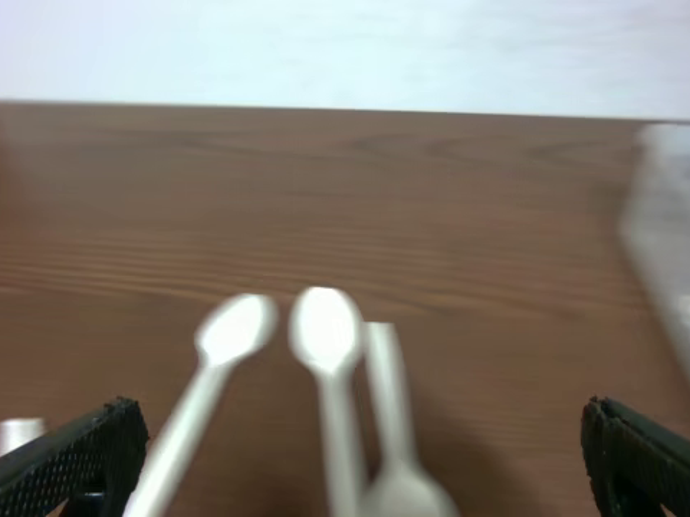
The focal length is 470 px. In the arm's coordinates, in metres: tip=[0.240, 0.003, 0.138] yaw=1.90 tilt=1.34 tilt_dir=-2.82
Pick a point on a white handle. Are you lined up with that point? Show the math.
White handle: at (171, 454)
Going straight down, the gripper lands: below the image
Gap right in the image ≈ -0.096 m
Gap up in the image ≈ 0.073 m
Image right, in the arm's axes = (cos(yaw), sin(yaw)) = (cos(1.90), sin(1.90)) = (-0.323, 0.946)
Image up, in the arm's axes = (-sin(yaw), cos(yaw)) = (-0.946, -0.323)
Move = gap right * image right + gap up * image up = -0.096 * (-0.323, 0.946) + 0.073 * (-0.946, -0.323) = (-0.038, -0.114) m
Target = tip + move = (0.240, 0.003) + (-0.038, -0.114) = (0.202, -0.111) m
Length of the move = sqrt((-0.038)^2 + (-0.114)^2) = 0.120 m
Lined up (within 0.02 m)? 0.120 >= 0.02, so no
